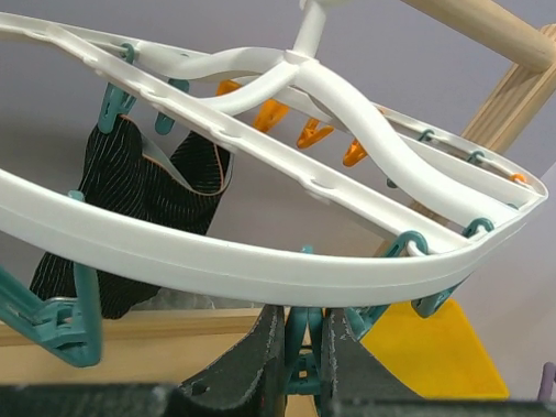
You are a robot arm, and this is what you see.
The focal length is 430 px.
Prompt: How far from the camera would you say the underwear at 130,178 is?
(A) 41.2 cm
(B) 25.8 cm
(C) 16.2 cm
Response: A

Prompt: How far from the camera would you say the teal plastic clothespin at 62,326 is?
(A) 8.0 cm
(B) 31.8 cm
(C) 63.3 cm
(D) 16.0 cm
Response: D

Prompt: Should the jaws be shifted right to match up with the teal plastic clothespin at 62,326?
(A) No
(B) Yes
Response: A

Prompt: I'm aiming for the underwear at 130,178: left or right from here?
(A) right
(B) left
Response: B

